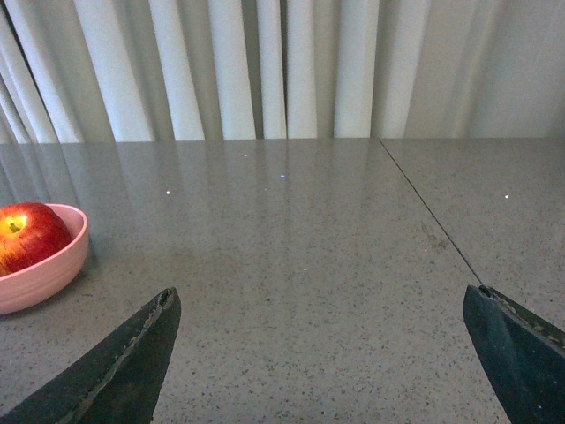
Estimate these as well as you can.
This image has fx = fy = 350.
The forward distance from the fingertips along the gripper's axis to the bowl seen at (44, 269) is 15 centimeters.
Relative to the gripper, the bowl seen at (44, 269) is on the left.
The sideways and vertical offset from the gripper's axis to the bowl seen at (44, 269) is 20 centimeters to the left and 11 centimeters down.
